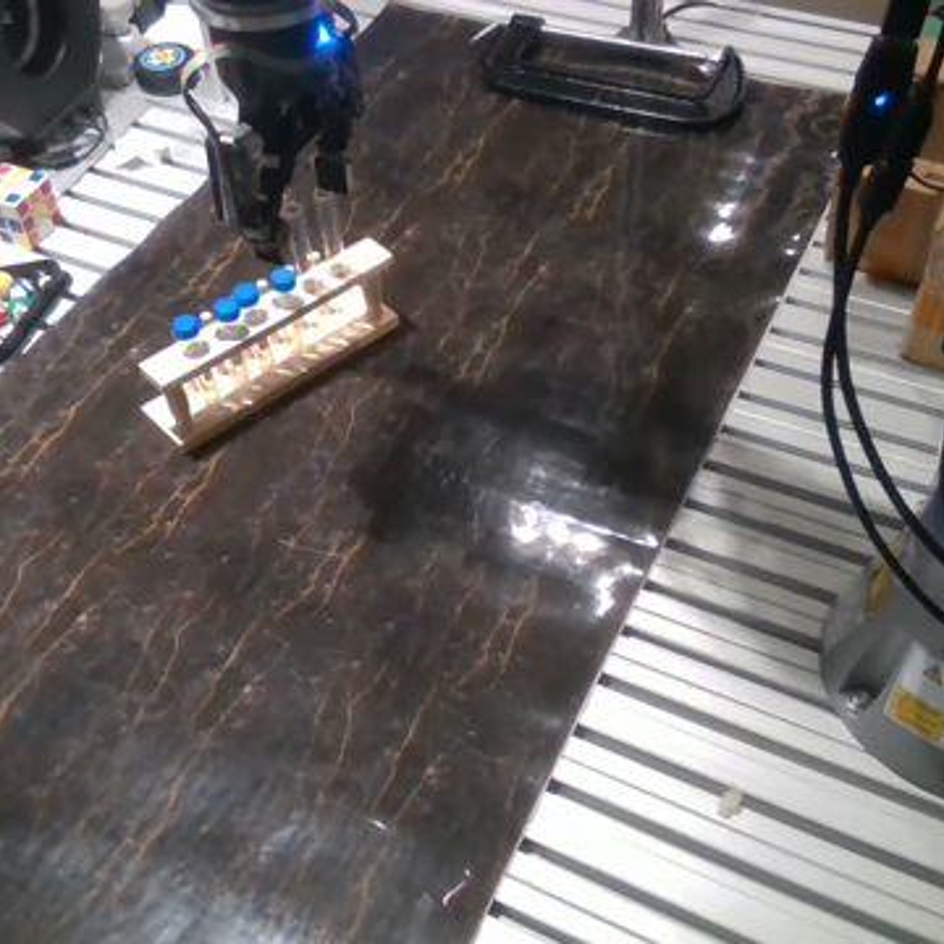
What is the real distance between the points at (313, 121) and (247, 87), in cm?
7.1
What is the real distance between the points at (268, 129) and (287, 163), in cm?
2.7
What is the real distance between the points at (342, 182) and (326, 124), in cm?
6.3
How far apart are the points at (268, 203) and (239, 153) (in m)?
0.051
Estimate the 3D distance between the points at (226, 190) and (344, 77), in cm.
12.9
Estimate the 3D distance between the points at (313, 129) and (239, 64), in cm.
8.5
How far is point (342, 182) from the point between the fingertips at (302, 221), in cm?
4.4
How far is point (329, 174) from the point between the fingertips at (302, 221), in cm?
4.4
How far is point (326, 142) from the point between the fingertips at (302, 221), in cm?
5.7
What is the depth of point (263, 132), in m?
0.741
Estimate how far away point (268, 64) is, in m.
0.709
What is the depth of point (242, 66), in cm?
71.4
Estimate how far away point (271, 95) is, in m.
0.724
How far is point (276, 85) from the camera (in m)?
0.719
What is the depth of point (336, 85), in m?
0.817
